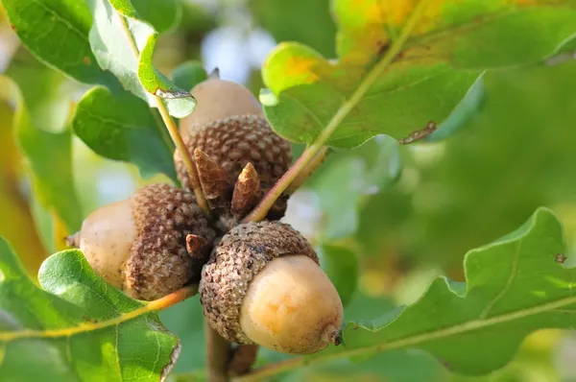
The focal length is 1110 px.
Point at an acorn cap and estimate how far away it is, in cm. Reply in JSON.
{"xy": [243, 270], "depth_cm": 15.1}
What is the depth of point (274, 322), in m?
0.146
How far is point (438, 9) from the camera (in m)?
0.148
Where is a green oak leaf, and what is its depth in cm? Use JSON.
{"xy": [480, 305], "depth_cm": 17.0}
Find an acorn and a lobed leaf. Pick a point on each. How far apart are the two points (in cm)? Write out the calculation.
Acorn: pixel (147, 242), depth ≈ 15.8 cm
Lobed leaf: pixel (124, 131), depth ≈ 18.7 cm
Difference across the image ≈ 1.9 cm
Depth difference = 18.7 - 15.8 = 2.9 cm
Distance = √(difference across the image² + depth difference²) = √(1.9² + 2.9²) = 3.5 cm
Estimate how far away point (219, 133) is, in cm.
16.9
